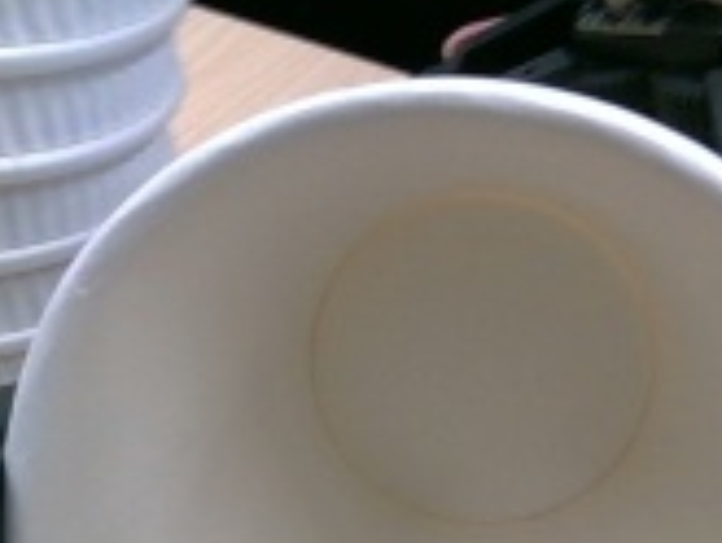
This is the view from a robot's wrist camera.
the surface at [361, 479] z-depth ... 0.12 meters
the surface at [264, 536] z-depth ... 0.10 meters
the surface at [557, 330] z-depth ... 0.11 meters
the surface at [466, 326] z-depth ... 0.11 meters
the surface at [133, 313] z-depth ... 0.08 meters
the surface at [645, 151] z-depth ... 0.07 meters
